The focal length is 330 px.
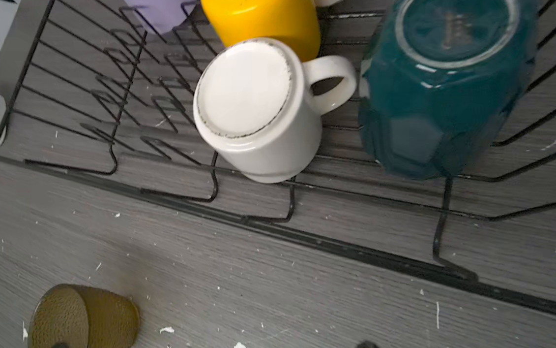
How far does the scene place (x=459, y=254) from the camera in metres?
0.268

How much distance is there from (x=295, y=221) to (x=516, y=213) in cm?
15.3

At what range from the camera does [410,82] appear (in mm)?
173

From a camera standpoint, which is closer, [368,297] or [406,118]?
[406,118]

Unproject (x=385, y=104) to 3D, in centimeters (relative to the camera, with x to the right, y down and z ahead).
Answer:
(5.5, -3.5, 19.2)

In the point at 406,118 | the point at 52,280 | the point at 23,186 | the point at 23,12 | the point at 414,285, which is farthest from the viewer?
the point at 23,12

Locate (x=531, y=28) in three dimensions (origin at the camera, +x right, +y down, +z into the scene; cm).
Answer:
(10.6, -5.9, 16.5)

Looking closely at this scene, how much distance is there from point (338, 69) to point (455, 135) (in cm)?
8.1

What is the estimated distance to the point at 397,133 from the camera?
0.207 m

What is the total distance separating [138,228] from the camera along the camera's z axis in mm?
346

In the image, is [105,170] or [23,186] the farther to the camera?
[23,186]

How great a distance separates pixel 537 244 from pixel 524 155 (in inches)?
2.31

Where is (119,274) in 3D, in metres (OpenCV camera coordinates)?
(-0.175, 0.104, 0.338)

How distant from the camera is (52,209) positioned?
390 mm

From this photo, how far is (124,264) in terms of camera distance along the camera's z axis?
0.340 m

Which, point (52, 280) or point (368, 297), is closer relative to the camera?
point (368, 297)

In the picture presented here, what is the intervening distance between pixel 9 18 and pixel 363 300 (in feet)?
2.635

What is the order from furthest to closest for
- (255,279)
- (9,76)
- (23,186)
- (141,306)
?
(9,76) > (23,186) > (141,306) > (255,279)

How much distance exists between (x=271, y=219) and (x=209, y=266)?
0.244 ft

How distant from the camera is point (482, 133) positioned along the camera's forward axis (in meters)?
0.199

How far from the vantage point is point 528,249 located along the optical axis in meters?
0.260

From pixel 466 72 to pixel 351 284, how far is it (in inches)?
6.76

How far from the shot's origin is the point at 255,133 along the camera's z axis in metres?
0.216
